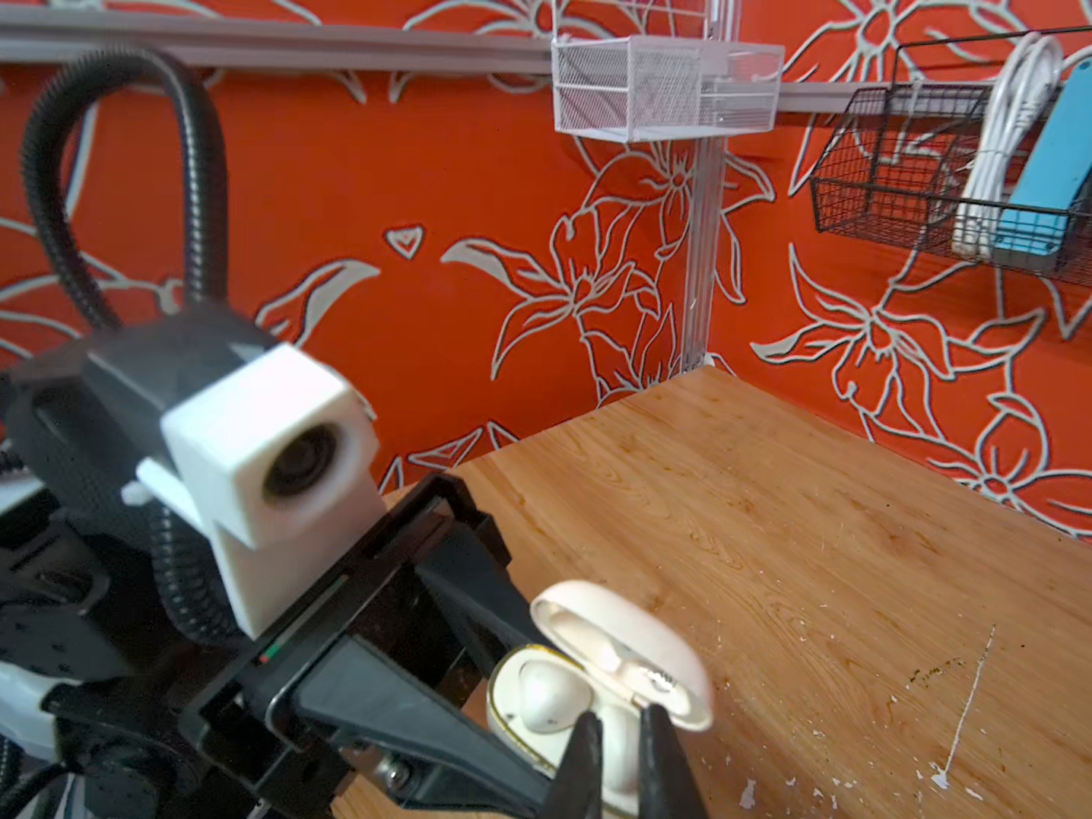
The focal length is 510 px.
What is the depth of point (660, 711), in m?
0.090
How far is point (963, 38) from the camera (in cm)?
50.3
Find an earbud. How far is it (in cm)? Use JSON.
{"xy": [556, 689], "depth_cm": 12.6}
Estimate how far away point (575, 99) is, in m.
0.588
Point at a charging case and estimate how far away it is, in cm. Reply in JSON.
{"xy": [636, 663], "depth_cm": 13.1}
